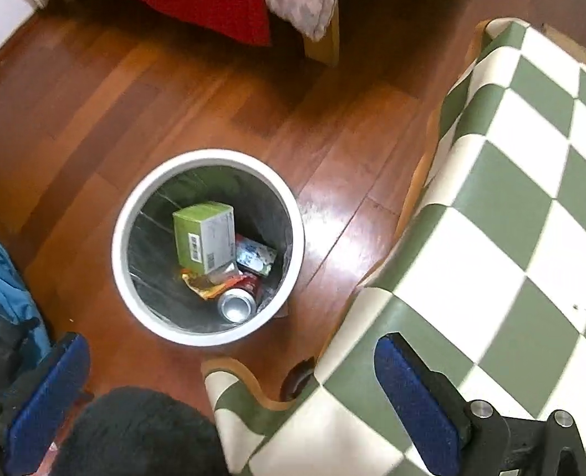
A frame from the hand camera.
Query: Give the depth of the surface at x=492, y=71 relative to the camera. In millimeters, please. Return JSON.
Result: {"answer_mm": 275}
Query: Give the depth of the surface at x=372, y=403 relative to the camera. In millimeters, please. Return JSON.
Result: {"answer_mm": 196}
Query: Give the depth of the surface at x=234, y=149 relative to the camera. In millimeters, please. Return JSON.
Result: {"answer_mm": 757}
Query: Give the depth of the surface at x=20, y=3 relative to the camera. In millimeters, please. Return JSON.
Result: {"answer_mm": 949}
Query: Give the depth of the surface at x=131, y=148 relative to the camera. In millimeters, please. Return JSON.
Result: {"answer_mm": 786}
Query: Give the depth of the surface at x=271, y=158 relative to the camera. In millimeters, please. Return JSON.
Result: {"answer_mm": 742}
